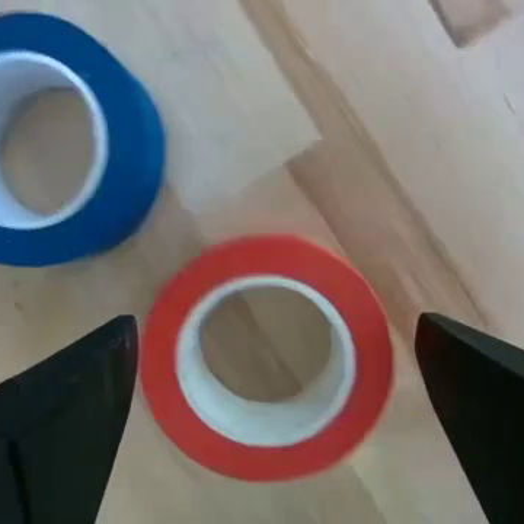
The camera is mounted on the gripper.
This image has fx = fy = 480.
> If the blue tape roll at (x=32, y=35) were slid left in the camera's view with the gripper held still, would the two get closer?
No.
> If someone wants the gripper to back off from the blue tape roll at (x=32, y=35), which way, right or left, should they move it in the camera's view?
Right.
